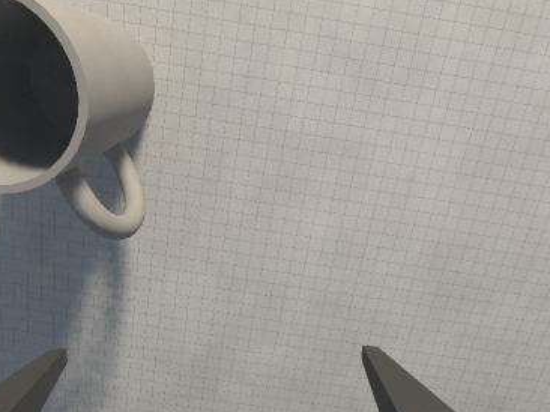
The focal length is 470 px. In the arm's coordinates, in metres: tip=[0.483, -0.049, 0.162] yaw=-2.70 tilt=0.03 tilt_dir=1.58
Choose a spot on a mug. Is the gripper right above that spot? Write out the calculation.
Mug: pixel (15, 92)
Where the gripper would land: (237, 198)
Offset right in the image ≈ -0.103 m
Offset up in the image ≈ 0.060 m
Image right, in the arm's axes = (cos(yaw), sin(yaw)) = (cos(-2.70), sin(-2.70)) = (-0.904, -0.427)
Image up, in the arm's axes = (-sin(yaw), cos(yaw)) = (0.427, -0.904)
Move = offset right × image right + offset up × image up = -0.103 × (-0.904, -0.427) + 0.060 × (0.427, -0.904) = (0.119, -0.010) m
Target = tip + move = (0.483, -0.049) + (0.119, -0.010) = (0.602, -0.059) m
Length of the move = √(0.119² + (-0.010)²) = 0.119 m
Lined up (within 0.02 m)? 0.119 ≥ 0.02, so no
